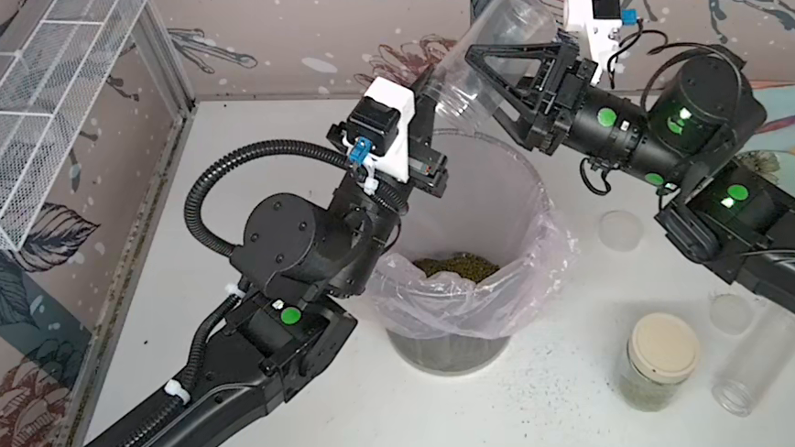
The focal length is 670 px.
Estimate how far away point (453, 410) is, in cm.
87.0
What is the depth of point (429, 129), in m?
0.606
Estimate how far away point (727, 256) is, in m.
0.514
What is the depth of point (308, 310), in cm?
50.0
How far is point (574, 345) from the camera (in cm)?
93.2
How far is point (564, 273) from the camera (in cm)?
76.8
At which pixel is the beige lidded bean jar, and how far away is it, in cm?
(661, 349), 77.0 cm
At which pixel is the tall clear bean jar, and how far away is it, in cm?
(759, 345), 91.9 cm
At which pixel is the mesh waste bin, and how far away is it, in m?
(443, 354), 0.849 m
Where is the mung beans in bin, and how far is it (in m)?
(461, 263), 0.995 m
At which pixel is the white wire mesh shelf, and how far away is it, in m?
(61, 49), 0.872 m
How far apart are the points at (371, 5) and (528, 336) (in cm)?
60.8
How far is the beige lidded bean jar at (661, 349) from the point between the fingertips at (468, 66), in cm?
42.2
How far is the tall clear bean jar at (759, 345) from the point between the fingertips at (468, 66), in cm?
62.7
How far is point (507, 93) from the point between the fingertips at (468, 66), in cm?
6.8
